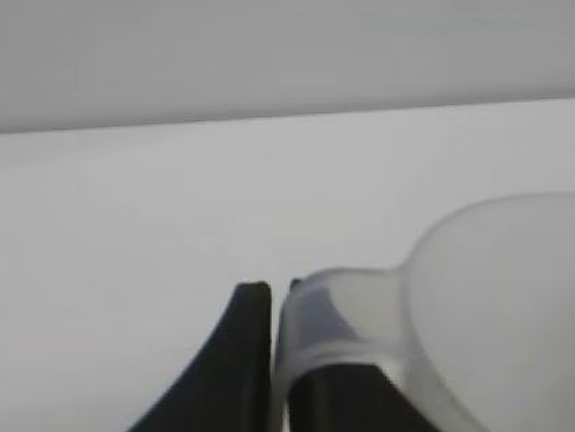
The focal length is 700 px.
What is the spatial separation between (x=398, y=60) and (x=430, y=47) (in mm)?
21

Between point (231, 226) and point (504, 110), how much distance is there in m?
0.204

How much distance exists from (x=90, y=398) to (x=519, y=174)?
0.842ft

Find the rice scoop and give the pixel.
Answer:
(559, 328)

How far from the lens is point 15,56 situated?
0.408 m

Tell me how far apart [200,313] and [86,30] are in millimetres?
188

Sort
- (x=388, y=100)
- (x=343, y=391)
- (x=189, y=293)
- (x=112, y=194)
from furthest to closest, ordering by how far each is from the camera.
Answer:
(x=388, y=100) > (x=112, y=194) > (x=189, y=293) > (x=343, y=391)

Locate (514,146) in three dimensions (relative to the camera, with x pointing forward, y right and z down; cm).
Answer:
(42.1, 13.5, -4.1)

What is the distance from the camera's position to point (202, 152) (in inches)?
16.82

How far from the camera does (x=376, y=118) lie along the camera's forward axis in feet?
1.486

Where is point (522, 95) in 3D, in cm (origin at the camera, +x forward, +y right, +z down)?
(45.9, 15.3, -7.9)

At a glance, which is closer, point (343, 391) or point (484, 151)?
point (343, 391)

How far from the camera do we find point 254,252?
1.155 feet

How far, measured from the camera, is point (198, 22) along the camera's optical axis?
1.329 feet

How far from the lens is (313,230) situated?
0.365 meters

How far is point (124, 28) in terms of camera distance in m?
0.403

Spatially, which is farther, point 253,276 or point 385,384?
point 253,276

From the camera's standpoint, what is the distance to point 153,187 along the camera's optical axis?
15.68 inches
